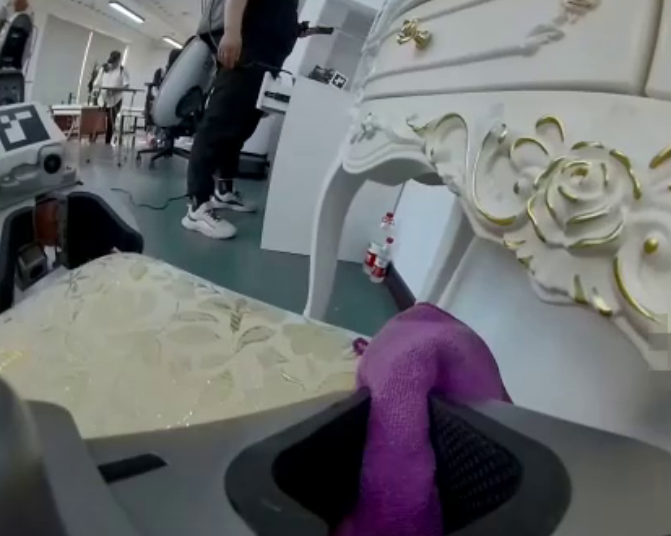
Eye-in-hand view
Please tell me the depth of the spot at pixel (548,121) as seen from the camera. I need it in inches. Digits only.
2.7
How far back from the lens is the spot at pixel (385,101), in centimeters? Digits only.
23.0
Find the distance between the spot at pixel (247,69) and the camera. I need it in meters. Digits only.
0.898
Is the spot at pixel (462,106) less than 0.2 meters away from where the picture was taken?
Yes
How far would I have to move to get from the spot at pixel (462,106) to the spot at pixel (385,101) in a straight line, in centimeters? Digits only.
12.8
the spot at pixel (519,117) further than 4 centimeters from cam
Yes
